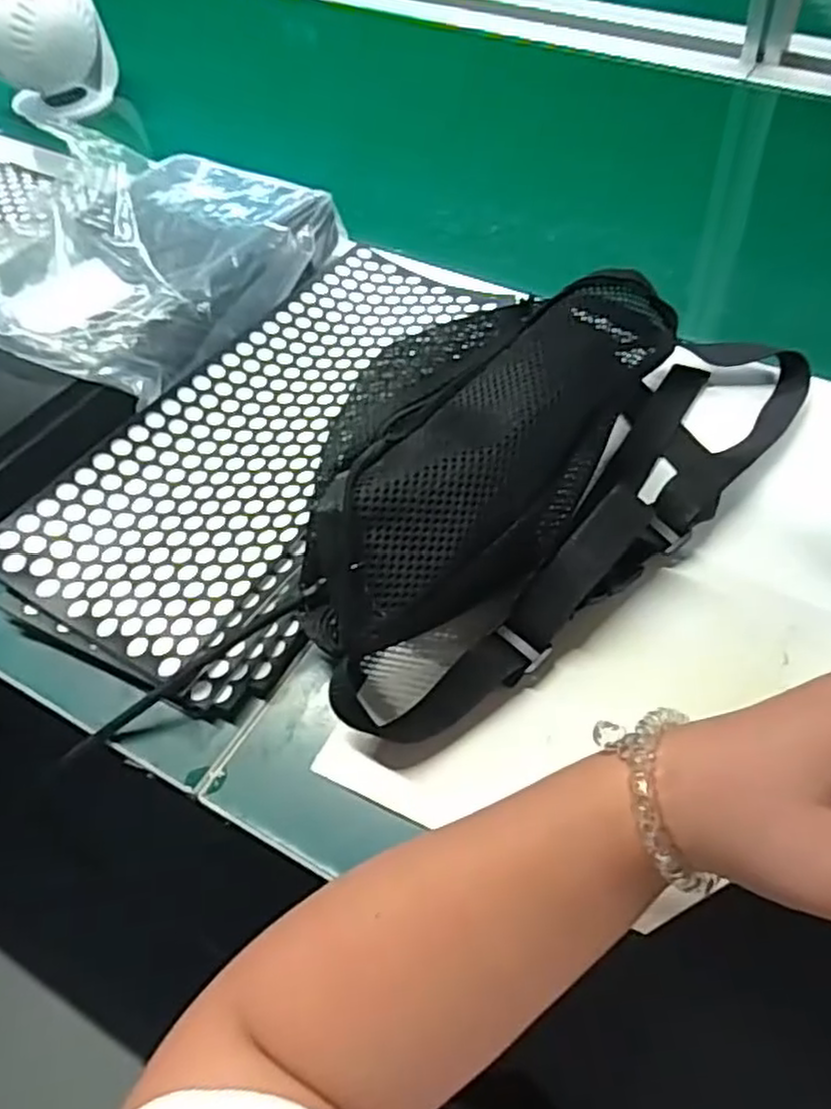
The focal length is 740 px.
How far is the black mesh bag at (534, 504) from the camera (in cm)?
39.3
